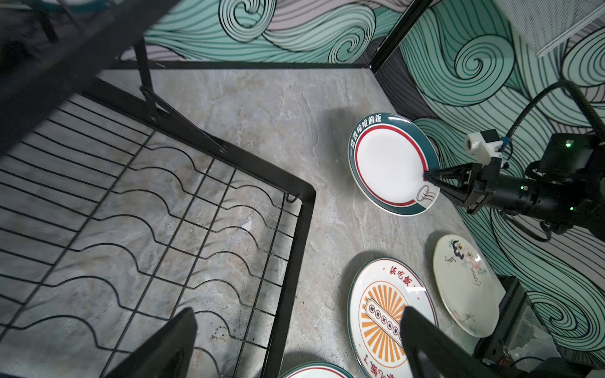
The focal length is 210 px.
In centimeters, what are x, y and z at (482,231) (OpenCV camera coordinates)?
(53.9, 10.7, 61.8)

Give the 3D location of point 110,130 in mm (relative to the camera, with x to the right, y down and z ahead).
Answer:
(-259, -81, 291)

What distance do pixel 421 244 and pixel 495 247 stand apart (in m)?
0.31

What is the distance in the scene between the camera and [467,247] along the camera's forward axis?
52.2 centimetres

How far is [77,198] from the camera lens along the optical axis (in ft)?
0.82

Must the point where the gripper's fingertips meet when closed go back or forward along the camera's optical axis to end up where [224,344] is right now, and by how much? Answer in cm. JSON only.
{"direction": "forward", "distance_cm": 16.9}

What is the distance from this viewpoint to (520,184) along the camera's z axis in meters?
0.34

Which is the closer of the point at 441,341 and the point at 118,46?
the point at 441,341

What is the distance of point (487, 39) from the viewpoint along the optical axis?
0.50 meters

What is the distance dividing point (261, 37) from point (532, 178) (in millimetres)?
567

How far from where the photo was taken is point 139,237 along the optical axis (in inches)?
10.38

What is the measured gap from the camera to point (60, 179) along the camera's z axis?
0.824ft

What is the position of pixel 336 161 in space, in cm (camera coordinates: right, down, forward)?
(8.4, -6.4, 46.9)

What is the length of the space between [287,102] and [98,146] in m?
0.33

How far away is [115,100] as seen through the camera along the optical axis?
0.28 m

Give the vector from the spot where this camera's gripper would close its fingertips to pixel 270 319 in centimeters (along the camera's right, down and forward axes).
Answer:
(-3.8, 11.4, 19.9)

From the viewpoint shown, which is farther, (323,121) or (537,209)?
(323,121)

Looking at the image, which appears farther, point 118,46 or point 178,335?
point 118,46

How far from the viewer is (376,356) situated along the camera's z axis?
338 mm

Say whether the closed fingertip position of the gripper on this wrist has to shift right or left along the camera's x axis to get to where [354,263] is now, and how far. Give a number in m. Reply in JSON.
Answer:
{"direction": "right", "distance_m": 0.104}

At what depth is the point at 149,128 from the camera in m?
0.31

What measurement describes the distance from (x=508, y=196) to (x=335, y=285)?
1.020 feet

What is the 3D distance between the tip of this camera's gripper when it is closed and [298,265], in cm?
18.7

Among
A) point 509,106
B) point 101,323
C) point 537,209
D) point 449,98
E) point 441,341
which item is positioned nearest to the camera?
point 441,341

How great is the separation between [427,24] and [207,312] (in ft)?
2.63

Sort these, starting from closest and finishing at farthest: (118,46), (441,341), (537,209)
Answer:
(441,341) → (118,46) → (537,209)

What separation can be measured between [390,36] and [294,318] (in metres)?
0.76
